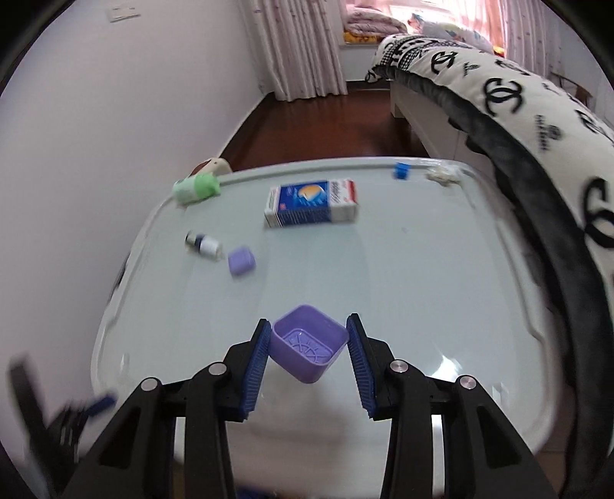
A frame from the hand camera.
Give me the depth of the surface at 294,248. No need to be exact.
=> 11 in.
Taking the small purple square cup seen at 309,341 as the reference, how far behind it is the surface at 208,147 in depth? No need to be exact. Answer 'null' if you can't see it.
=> 33 in.
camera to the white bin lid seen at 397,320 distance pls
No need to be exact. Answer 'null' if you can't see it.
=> null
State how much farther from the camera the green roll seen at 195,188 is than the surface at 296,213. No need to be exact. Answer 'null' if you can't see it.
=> 3 in.
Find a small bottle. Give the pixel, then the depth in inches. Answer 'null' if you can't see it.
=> 203,243, 12 in
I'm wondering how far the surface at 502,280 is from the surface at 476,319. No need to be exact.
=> 3 in.
